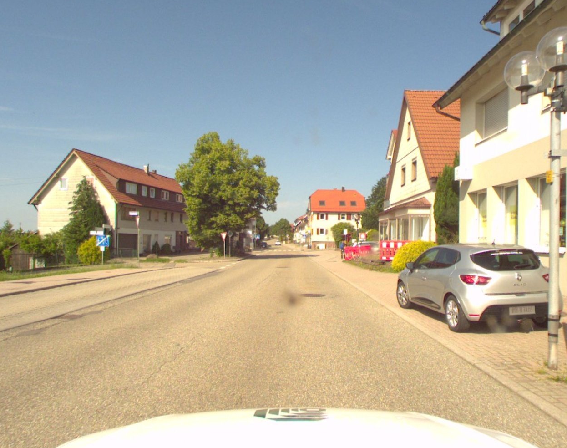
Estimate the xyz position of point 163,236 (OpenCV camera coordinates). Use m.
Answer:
(-14.77, 1.60, 54.16)

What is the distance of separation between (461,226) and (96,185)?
126ft

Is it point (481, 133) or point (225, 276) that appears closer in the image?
point (481, 133)

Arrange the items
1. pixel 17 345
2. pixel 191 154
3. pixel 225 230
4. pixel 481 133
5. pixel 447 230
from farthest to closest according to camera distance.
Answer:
pixel 191 154
pixel 225 230
pixel 447 230
pixel 481 133
pixel 17 345

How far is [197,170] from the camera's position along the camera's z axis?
3983cm

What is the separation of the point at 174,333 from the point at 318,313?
3265 millimetres

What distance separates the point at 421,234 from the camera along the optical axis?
82.7ft

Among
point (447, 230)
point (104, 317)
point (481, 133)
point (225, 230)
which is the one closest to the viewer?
point (104, 317)

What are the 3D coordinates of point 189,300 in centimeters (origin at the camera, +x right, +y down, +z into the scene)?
(-257, 206, 1193)

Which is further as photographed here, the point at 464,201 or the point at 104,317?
the point at 464,201

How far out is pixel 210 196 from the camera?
132 ft

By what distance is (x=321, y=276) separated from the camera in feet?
65.2

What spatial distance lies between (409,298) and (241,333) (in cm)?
389

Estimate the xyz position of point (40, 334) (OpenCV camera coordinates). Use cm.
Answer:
(-422, 190, 760)

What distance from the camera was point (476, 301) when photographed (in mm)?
7084

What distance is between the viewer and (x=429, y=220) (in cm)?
2344

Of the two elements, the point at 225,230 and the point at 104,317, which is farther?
the point at 225,230

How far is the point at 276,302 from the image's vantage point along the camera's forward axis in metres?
11.1

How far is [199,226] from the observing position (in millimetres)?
43691

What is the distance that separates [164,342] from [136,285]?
1012 centimetres

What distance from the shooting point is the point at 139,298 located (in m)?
12.6

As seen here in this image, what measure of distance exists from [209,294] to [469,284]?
831cm

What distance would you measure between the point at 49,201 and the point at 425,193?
127 ft
